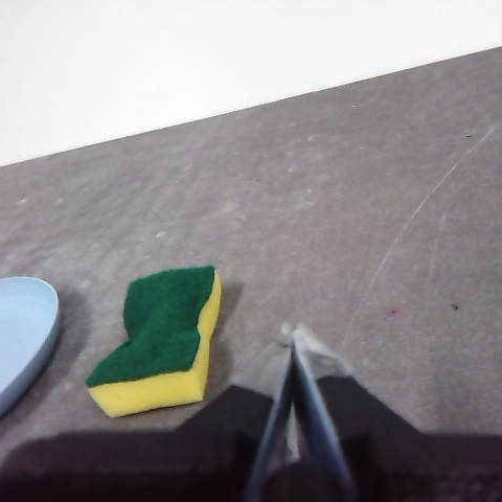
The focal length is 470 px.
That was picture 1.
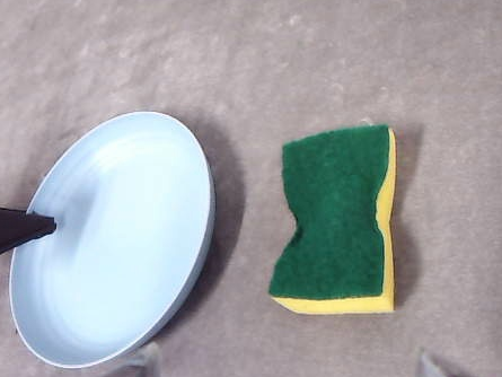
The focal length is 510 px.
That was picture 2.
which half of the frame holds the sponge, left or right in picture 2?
right
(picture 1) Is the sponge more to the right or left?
left
